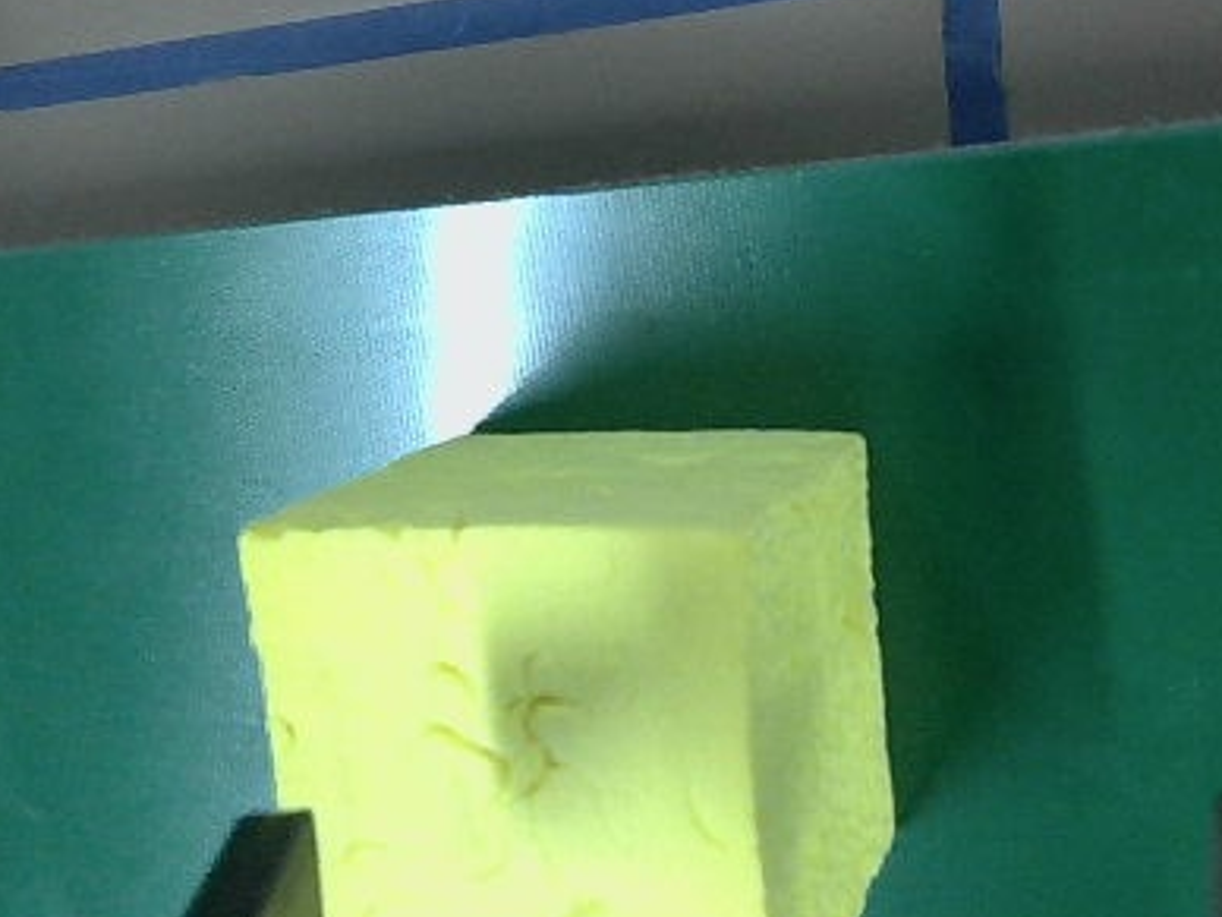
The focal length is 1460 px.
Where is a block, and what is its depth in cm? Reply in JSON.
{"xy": [562, 786], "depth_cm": 16.2}
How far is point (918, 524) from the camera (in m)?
0.200
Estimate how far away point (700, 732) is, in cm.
15.5
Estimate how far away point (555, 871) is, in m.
0.163
